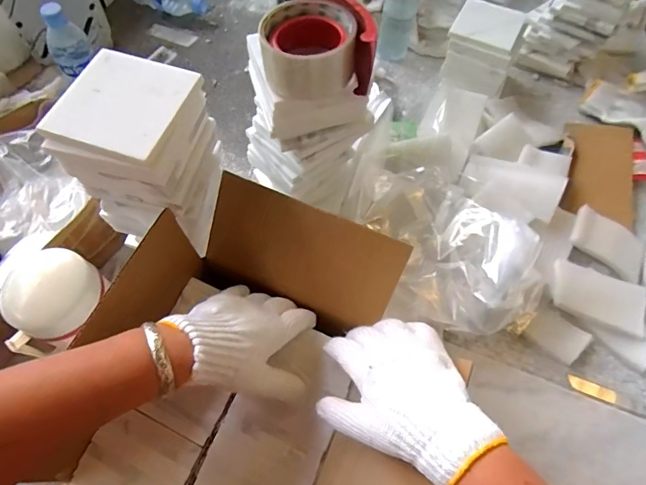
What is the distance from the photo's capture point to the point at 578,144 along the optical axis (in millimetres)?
693

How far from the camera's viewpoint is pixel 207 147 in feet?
1.357

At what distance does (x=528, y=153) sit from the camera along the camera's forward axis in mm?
645

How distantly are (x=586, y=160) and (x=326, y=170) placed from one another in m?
0.433

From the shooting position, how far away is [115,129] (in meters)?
0.331

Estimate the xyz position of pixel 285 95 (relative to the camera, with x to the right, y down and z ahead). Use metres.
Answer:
(-0.035, -0.134, 0.379)

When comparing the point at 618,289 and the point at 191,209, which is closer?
the point at 191,209

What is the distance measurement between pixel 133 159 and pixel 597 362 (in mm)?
598

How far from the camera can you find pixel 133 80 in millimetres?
352

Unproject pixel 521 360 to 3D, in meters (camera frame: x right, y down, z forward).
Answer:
(0.258, 0.154, 0.563)

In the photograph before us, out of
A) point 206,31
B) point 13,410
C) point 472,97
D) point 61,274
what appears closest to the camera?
point 13,410

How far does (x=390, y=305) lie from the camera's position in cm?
55.6

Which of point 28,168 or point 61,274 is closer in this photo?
point 61,274

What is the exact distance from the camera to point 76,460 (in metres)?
0.376

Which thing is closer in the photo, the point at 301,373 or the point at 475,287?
the point at 301,373

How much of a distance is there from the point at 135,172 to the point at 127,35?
60.3 centimetres

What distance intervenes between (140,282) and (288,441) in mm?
209

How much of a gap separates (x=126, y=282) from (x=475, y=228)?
1.414ft

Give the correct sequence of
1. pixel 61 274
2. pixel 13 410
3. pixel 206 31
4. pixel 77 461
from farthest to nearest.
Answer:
pixel 206 31, pixel 61 274, pixel 77 461, pixel 13 410

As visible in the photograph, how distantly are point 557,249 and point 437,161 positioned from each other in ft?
0.664

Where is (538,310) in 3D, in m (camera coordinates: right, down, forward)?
(0.284, 0.090, 0.572)

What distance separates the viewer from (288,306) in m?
0.437

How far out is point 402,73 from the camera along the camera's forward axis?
0.782 meters
